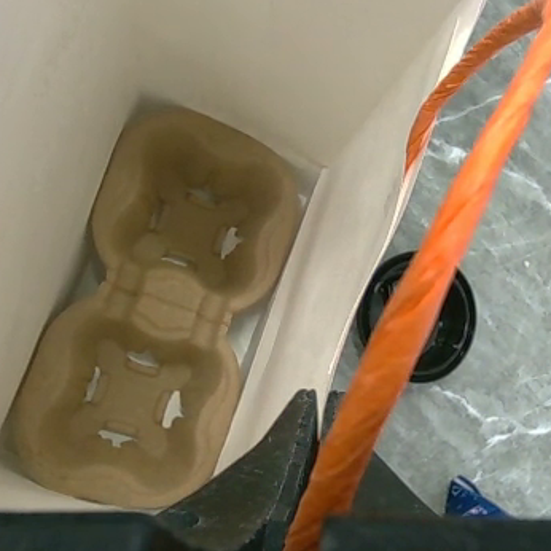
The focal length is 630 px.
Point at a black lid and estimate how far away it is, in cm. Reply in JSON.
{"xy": [451, 338], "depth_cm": 44.7}
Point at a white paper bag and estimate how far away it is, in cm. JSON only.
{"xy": [309, 48], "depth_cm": 25.6}
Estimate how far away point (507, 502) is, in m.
0.473
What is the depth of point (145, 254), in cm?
32.3
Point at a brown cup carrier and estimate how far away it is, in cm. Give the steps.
Pixel: (129, 394)
Endpoints: (92, 498), (226, 127)
Span in the image = sqrt((226 - 92)^2 + (498 - 127)^2) = 394 px
Real span ≈ 19.6 cm
Distance from the camera = focal length * real span / span in the image = 630 * 19.6 / 394 = 31.3 cm
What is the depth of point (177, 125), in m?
0.316
